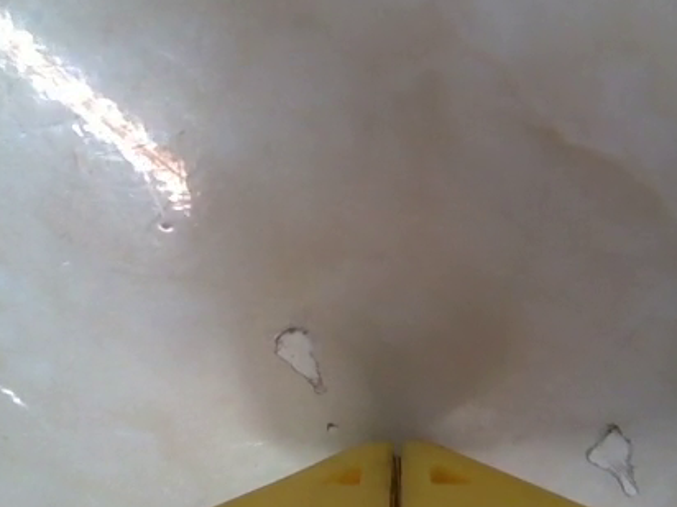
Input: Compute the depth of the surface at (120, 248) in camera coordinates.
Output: approx. 8.5 centimeters
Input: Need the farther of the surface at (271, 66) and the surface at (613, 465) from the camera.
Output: the surface at (613, 465)
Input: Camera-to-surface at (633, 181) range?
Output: approx. 7.7 centimeters
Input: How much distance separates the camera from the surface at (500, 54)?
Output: approx. 7.0 centimeters
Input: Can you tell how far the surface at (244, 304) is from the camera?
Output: approx. 8.8 centimeters
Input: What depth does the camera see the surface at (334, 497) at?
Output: approx. 7.5 centimeters
